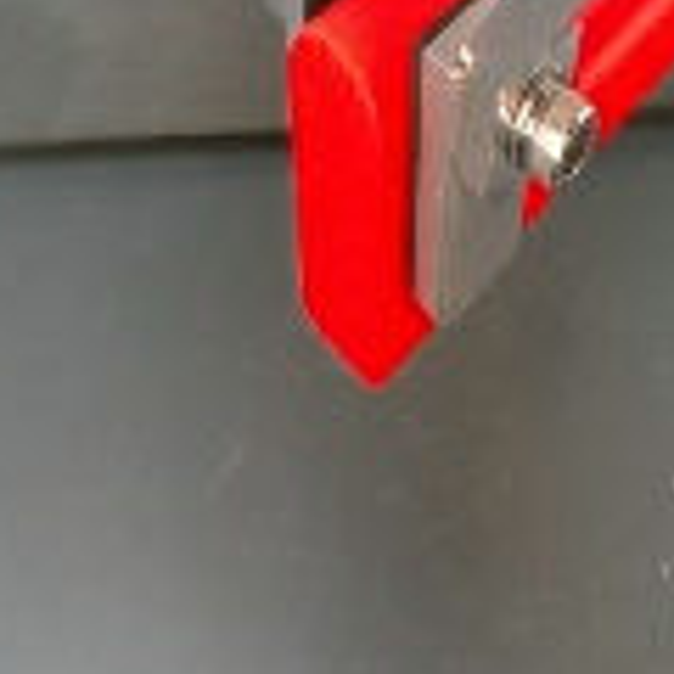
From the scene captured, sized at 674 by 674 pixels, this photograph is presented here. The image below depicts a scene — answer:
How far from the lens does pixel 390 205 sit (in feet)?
0.426

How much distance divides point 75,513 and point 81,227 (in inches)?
3.08

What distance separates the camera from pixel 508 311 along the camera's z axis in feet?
0.895

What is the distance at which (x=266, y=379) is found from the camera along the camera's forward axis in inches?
10.21

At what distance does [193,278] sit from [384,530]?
8.7 cm

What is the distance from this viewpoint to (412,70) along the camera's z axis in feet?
0.398

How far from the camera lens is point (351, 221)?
0.135 m

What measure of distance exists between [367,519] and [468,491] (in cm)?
2.9

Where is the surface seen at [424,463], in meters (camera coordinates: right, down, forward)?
(0.025, 0.027, 0.248)

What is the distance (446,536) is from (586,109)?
0.139 meters

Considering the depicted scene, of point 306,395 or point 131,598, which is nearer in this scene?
point 131,598

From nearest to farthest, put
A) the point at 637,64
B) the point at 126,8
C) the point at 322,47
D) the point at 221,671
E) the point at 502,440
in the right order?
the point at 322,47
the point at 637,64
the point at 221,671
the point at 502,440
the point at 126,8

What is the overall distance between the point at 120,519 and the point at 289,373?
58 mm

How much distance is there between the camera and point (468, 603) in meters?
0.229

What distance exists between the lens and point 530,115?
0.115 meters

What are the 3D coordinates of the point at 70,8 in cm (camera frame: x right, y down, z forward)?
(-8.5, -7.8, 28.3)

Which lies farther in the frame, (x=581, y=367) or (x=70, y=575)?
(x=581, y=367)

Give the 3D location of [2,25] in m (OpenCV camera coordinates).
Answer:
(-0.106, -0.074, 0.282)

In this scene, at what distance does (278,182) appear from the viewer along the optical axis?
0.295m

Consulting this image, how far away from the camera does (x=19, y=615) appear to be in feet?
0.737

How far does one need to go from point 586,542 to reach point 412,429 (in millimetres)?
54

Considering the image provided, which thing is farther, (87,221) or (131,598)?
(87,221)

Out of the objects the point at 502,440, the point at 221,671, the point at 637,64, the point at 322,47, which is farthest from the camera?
the point at 502,440
